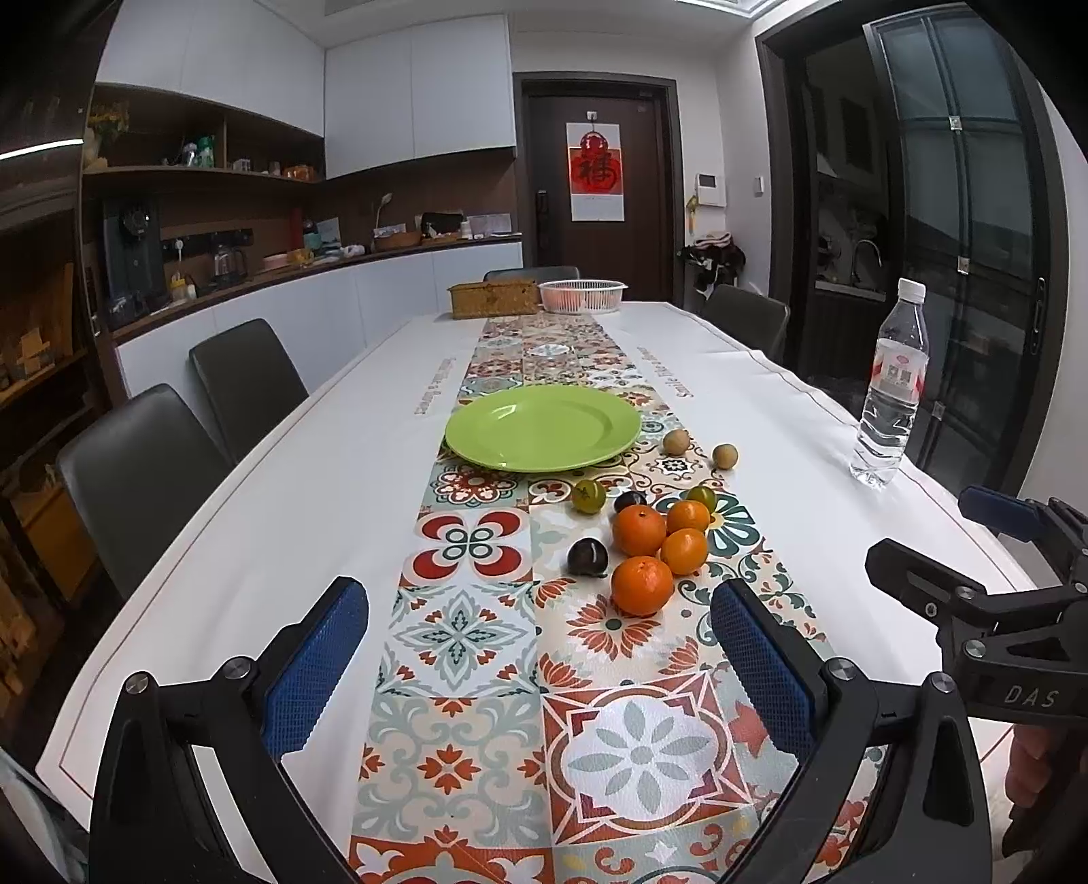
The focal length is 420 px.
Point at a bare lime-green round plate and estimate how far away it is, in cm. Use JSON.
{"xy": [549, 428], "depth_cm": 48.9}
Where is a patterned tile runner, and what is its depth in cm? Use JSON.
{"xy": [549, 735], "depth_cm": 18.7}
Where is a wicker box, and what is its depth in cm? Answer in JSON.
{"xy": [511, 296], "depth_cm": 114.5}
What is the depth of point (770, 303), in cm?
77.3
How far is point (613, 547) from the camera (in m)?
0.313
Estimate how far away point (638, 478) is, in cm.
39.4
